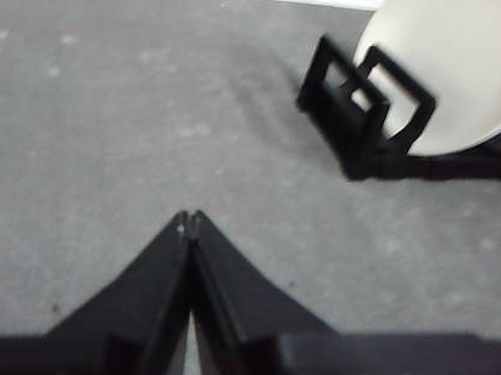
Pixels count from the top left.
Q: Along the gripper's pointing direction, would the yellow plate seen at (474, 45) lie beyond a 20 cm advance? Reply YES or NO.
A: YES
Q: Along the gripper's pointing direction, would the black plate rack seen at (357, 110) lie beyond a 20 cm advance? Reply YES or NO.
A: YES
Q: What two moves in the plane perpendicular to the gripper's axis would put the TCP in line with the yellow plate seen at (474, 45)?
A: 25.2 cm to the right / 4.0 cm down
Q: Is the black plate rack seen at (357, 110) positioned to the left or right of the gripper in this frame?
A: right
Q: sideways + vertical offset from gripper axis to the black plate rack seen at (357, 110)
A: 14.6 cm to the right / 9.0 cm down
